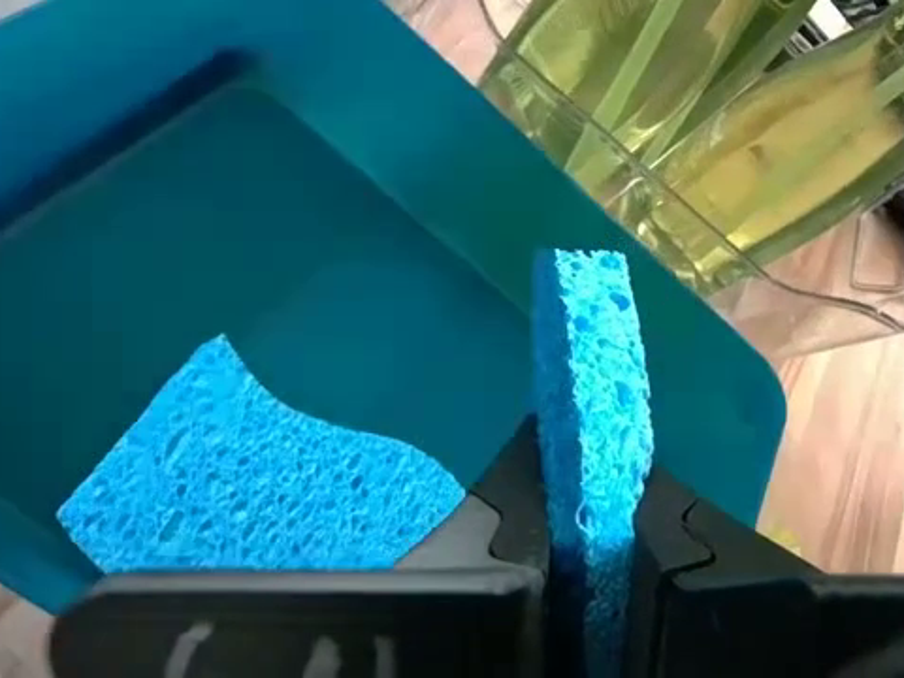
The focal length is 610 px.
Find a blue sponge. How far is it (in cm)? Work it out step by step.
Position in the image: (592, 377)
Edge pixels: (542, 466), (651, 459)
Size in pixels = sqrt((651 - 542)**2 + (466 - 459)**2) = 109 px
Real size ~ 1.5 cm
Distance from the camera = focal length * real size / size in pixels = 610 * 1.5 / 109 = 8.4 cm
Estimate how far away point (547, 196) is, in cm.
22.6
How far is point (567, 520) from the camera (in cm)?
7.3
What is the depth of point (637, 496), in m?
0.074
